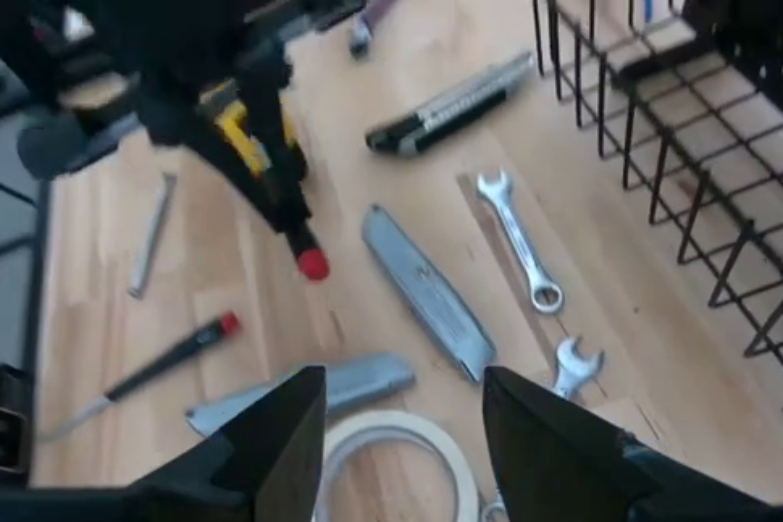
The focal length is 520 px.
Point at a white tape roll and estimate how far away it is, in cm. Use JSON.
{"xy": [365, 429], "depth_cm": 31.0}
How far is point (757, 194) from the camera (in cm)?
32.8
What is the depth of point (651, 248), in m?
0.33
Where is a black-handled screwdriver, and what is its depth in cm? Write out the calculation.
Position in the image: (209, 336)
Opposite edges: (40, 436), (237, 318)
Span in pixels = √((237 - 40)² + (436 - 318)²) = 230 px
Physical span ≈ 17.1 cm
Distance = focal length × physical span / span in pixels = 520 × 17.1 / 230 = 38.7 cm
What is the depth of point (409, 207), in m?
0.40
